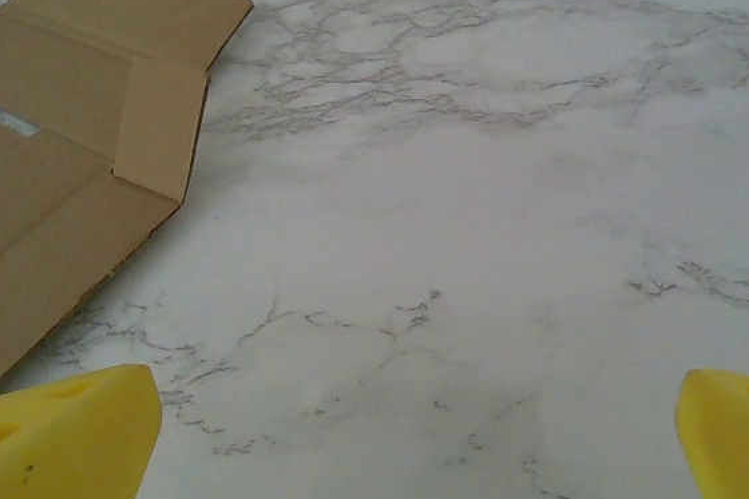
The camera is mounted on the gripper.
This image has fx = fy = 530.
1. How far do the fingertips need to slide left or right to match up with the box at [67, 135] in m? No need to be exact. Positive means right.
-0.16
2. Report the depth value at the box at [67, 135]. In m, please. No need to be exact.
0.23
